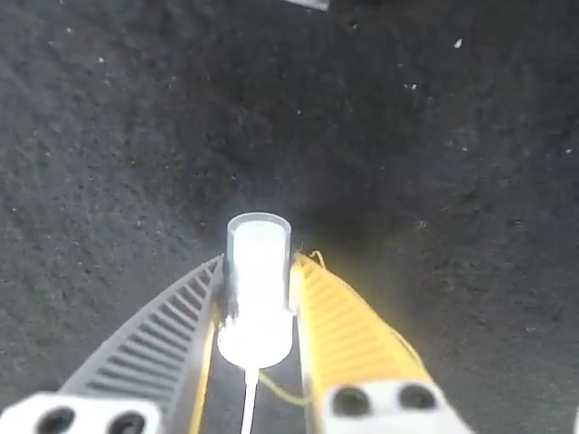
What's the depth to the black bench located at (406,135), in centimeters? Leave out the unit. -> 12.1
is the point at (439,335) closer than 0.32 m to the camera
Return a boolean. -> True
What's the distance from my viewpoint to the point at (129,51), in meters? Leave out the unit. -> 0.123
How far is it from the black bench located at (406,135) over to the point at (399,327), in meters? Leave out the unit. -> 0.071
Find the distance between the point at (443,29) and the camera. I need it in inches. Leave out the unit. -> 4.3
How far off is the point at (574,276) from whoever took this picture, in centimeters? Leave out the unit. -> 13.0
